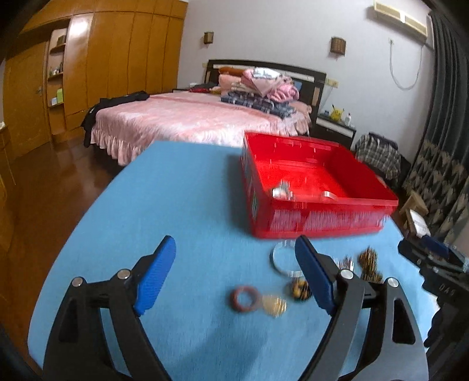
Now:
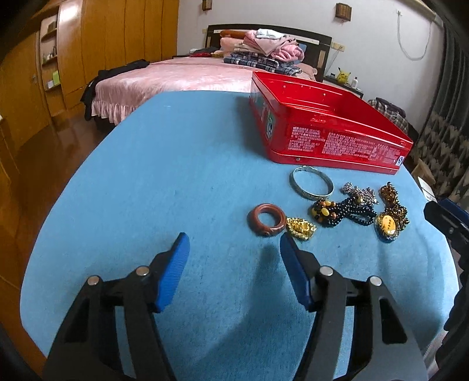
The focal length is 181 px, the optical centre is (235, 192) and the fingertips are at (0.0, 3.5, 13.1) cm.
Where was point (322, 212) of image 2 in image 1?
[295, 291]
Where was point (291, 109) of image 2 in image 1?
[271, 199]
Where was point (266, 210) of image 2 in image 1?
[244, 291]
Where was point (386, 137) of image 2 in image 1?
[369, 205]
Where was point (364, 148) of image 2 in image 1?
[346, 218]
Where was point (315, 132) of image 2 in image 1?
[296, 212]
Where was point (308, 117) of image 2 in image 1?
[288, 204]
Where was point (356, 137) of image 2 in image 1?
[338, 210]
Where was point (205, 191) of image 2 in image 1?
[192, 269]
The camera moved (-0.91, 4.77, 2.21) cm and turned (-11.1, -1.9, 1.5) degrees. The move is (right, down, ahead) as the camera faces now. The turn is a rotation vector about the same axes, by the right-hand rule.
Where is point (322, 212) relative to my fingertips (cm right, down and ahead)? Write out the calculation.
Same point in image 1: (295, 291)
Lens distortion: too large to triangulate
Estimated depth ~ 14.0 cm
Right of the camera ~ 7.4 cm
Down from the camera ~ 1.7 cm
Offset = (right, down, depth) - fingertips = (7.4, 1.7, 14.0) - (0.0, 3.5, 13.1) = (7.4, -1.8, 0.9) cm
Between the fingers? no
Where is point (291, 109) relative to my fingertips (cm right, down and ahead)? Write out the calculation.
Same point in image 1: (271, 199)
Lens distortion: too large to triangulate
Estimated depth ~ 15.2 cm
Right of the camera ~ 5.3 cm
Down from the camera ~ -7.8 cm
Offset = (right, down, depth) - fingertips = (5.3, -7.8, 15.2) - (0.0, 3.5, 13.1) = (5.3, -11.3, 2.1) cm
Between the fingers? no
